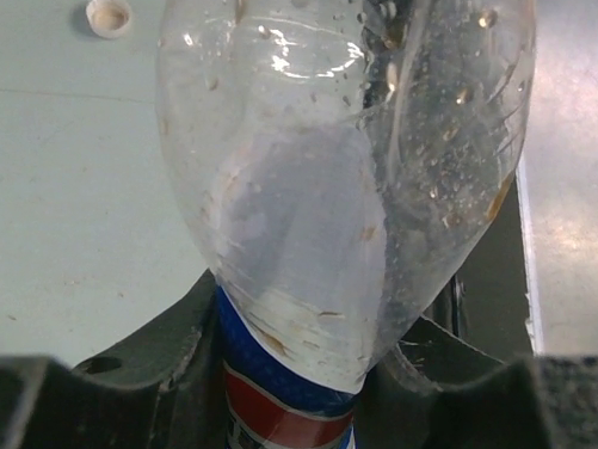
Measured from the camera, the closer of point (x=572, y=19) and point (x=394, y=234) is point (x=394, y=234).
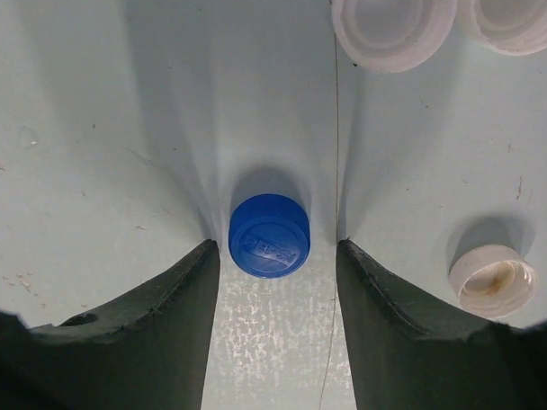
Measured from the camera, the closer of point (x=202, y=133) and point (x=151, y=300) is point (x=151, y=300).
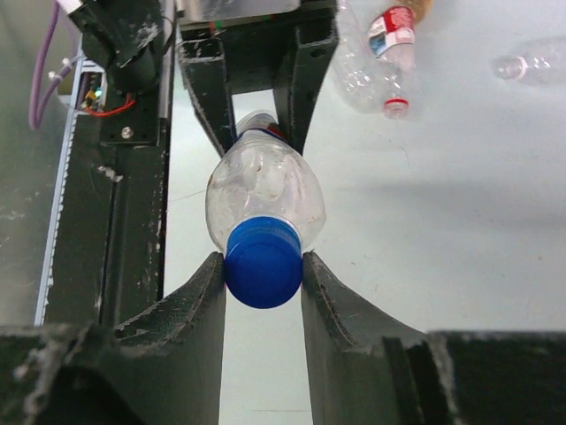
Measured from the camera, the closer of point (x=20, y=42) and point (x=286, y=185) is point (x=286, y=185).
